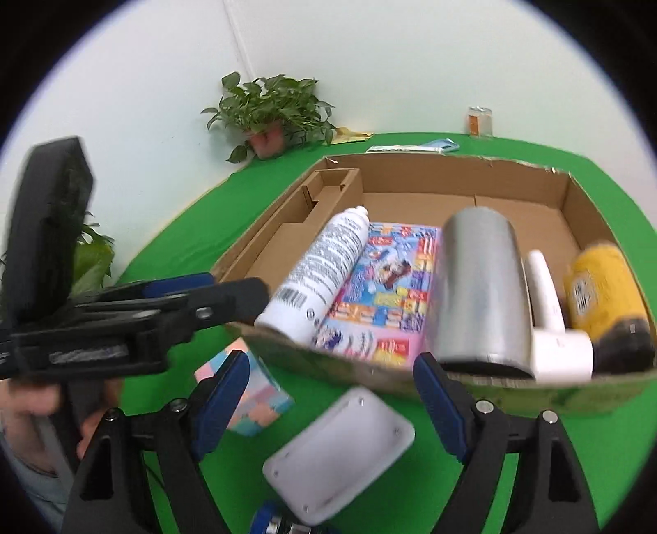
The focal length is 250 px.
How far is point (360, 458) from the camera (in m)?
0.142
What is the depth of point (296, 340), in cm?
17.9
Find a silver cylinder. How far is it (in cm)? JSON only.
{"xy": [480, 332], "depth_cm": 12.2}
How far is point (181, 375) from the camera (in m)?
0.254
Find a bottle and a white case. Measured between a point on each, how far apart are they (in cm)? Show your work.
Bottle: at (302, 301), depth ≈ 19.4 cm
White case: at (348, 447), depth ≈ 14.9 cm
Difference across the image ≈ 10.8 cm
Depth difference = 19.4 − 14.9 = 4.5 cm
Total distance = √(difference across the image² + depth difference²) = √(10.8² + 4.5²) = 11.7 cm
